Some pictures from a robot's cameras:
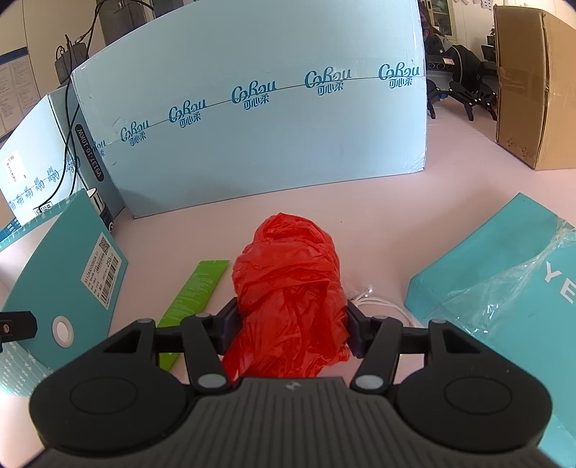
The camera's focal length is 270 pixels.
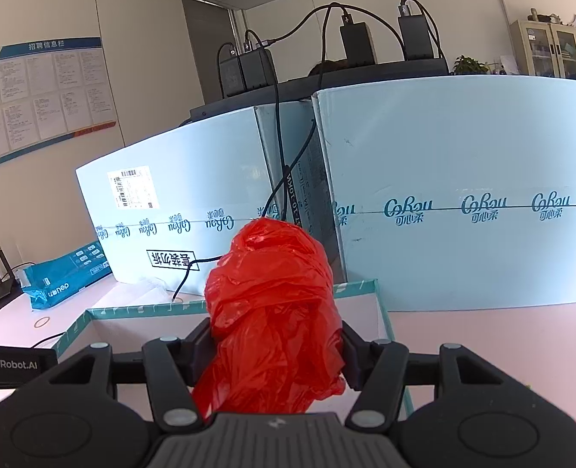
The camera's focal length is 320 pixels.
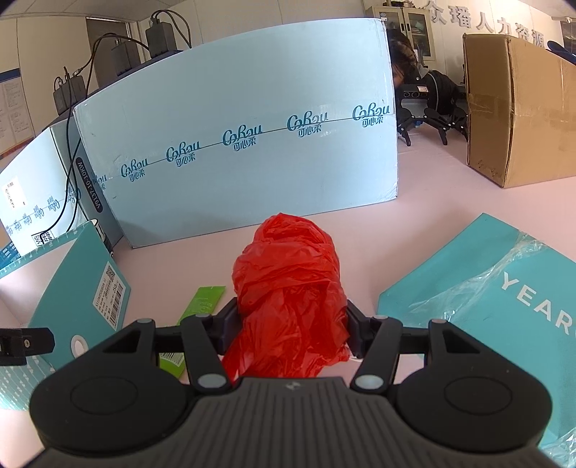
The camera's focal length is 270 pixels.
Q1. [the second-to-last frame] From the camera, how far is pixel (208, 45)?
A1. Maybe 295.5 cm.

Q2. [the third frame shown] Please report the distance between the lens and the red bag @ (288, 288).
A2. The red bag @ (288, 288) sits about 11.3 cm away.

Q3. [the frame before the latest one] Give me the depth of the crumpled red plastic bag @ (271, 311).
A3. 11.2 cm or so.

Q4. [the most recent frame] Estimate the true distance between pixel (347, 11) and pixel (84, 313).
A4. They're about 404.4 cm apart.

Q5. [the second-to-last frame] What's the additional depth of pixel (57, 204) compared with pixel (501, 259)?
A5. Something like 127.3 cm.

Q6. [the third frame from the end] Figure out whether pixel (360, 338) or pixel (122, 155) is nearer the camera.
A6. It's pixel (360, 338).

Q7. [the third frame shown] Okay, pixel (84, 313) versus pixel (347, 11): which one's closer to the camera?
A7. It looks like pixel (84, 313) is nearer.

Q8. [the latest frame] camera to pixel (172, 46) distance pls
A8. The depth is 32.8 cm.

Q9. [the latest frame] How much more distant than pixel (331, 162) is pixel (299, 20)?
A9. Roughly 235.3 cm.

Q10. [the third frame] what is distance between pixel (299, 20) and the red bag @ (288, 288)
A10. It's about 391.3 cm.

